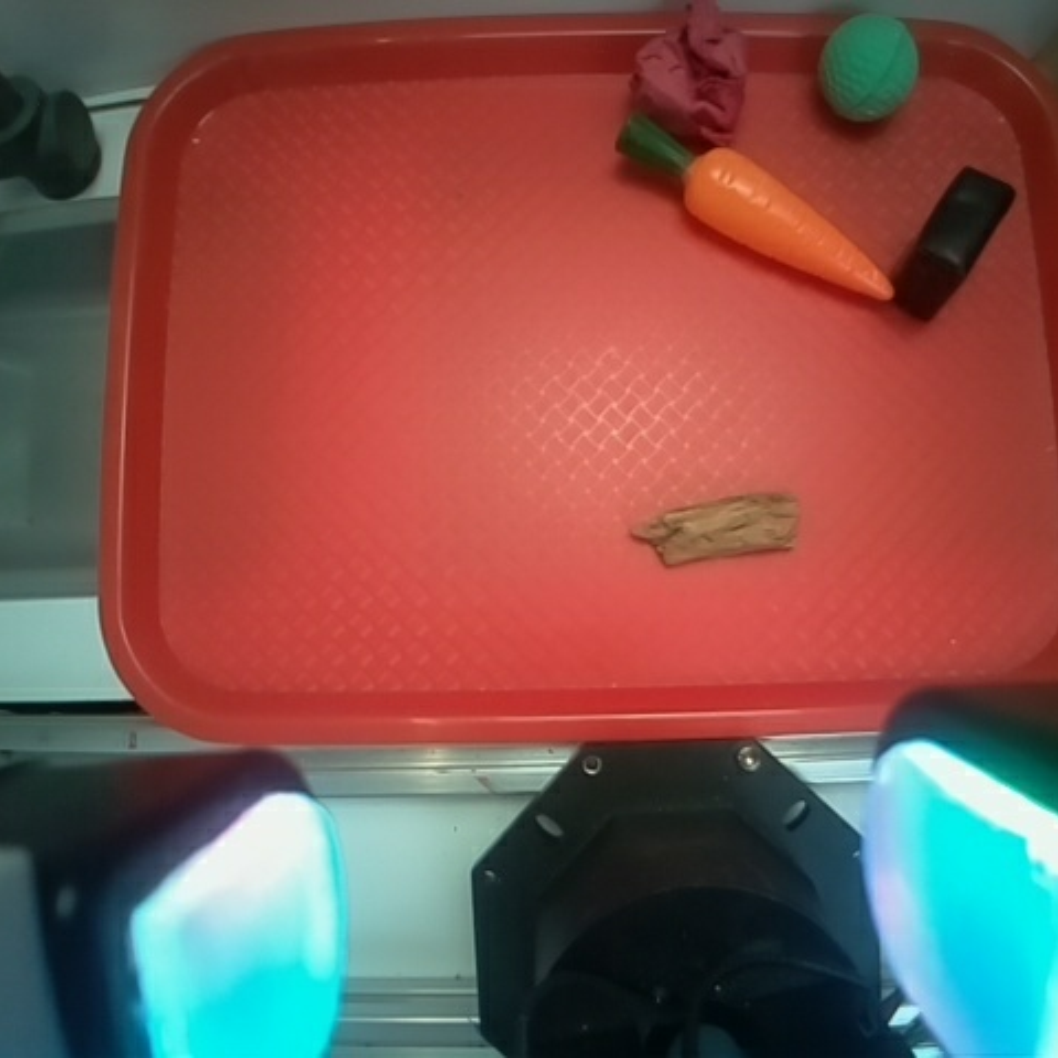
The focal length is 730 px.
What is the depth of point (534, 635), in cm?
28.9
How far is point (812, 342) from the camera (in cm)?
30.1
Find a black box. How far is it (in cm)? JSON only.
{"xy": [955, 241], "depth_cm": 25.7}
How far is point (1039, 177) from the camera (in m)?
0.304
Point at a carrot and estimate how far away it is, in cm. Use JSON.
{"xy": [774, 221], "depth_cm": 28.5}
